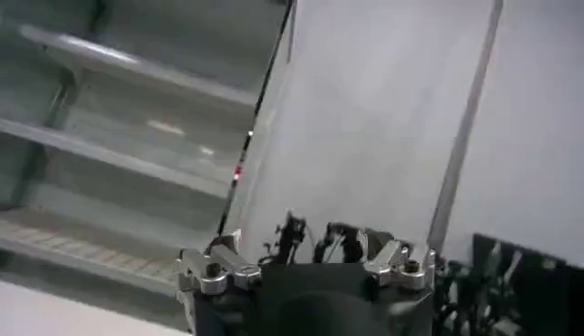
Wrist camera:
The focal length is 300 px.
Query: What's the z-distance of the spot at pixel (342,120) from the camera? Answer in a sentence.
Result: Judging by eye, the spot at pixel (342,120) is 1.68 meters from the camera.
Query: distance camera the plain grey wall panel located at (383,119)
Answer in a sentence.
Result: The camera is separated from the plain grey wall panel located at (383,119) by 1.71 meters.
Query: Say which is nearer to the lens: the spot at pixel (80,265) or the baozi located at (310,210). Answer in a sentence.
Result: I'd need a view that shows the baozi, and this one doesn't.
